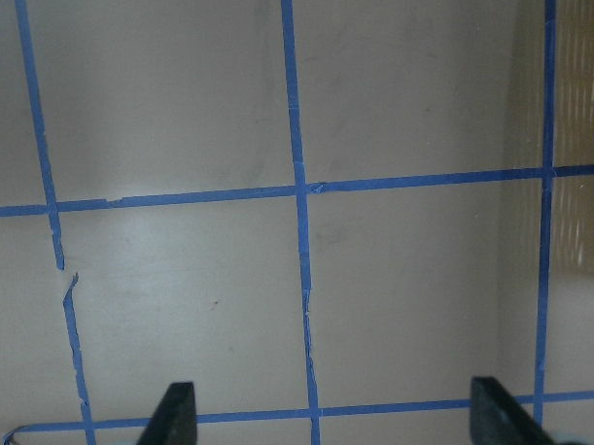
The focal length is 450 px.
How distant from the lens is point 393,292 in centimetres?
45.7

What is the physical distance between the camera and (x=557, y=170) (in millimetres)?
433

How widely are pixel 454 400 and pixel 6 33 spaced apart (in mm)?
572

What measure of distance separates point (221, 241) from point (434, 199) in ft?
0.698

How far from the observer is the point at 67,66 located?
1.375 feet

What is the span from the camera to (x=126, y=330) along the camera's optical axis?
0.466m

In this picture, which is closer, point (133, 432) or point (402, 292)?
point (402, 292)

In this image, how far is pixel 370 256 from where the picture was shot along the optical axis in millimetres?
450

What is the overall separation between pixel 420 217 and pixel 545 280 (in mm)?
145

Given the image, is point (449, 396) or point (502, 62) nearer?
point (502, 62)

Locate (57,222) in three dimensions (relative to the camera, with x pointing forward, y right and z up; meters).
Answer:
(0.446, -0.237, 0.000)

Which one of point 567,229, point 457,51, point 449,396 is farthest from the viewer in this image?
point 449,396

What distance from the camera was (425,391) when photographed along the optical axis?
1.562 ft

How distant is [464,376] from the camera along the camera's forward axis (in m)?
0.473

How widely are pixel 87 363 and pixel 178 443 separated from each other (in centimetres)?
40.7

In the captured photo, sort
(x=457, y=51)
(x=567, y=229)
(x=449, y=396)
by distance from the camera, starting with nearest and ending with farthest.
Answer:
(x=457, y=51), (x=567, y=229), (x=449, y=396)

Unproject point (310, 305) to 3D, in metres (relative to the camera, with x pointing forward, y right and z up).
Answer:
(0.460, 0.014, -0.085)

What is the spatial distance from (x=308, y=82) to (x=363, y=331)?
0.254 metres

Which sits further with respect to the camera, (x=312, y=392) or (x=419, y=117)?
(x=312, y=392)

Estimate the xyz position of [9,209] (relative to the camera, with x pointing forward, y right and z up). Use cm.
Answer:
(44.4, -28.5, 1.3)

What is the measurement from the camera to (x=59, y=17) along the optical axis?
1.350ft

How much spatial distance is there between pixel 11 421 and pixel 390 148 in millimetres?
498

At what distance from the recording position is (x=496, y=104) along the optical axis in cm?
42.3
